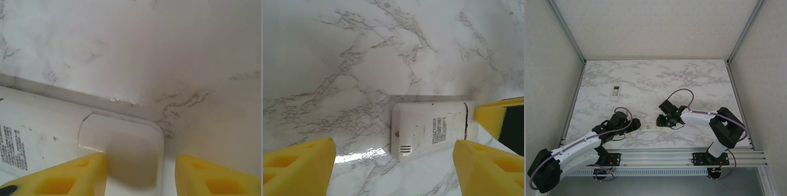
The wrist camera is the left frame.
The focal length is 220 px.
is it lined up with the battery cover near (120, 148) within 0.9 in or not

Yes.

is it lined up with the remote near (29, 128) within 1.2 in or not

No.

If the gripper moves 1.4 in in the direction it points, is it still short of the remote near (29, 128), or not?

No.

